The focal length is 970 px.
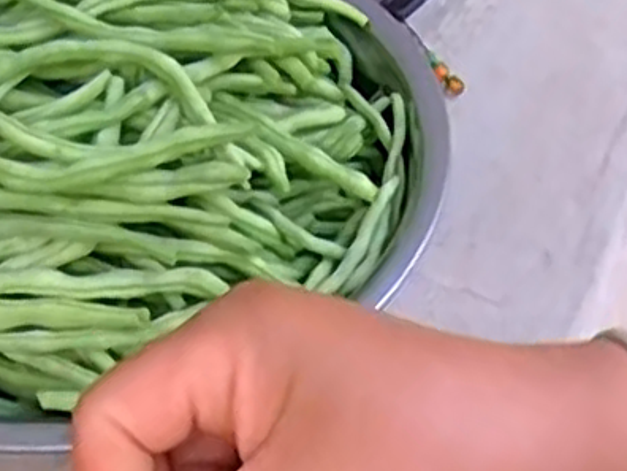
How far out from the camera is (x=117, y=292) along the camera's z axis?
1.413 feet

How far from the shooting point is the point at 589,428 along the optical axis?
21.9 cm

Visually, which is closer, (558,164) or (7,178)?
(7,178)

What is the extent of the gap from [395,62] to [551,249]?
152 mm

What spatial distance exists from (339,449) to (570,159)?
0.474m

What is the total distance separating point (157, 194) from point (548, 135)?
0.325 metres

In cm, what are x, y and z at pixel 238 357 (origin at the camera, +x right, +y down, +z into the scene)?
(-1.7, 2.7, 21.8)

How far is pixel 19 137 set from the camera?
1.370ft

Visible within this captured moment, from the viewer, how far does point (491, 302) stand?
0.569 meters

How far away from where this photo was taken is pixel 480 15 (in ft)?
2.411

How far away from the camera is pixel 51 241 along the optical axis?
42.7cm

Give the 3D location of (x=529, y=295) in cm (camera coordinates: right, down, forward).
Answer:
(12.8, 3.6, 57.5)

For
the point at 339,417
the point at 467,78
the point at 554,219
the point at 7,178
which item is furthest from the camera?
the point at 467,78

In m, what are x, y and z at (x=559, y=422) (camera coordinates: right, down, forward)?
(0.055, 0.042, 0.218)

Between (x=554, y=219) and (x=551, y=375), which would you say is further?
(x=554, y=219)

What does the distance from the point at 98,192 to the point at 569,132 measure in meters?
0.360

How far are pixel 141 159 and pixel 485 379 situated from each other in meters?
0.233

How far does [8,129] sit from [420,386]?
0.866ft

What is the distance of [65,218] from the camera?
1.371 feet

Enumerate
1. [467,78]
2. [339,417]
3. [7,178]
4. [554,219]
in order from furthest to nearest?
[467,78], [554,219], [7,178], [339,417]

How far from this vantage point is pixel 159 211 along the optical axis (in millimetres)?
423

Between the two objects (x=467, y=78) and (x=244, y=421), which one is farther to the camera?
(x=467, y=78)

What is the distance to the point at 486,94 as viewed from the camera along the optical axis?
677 mm
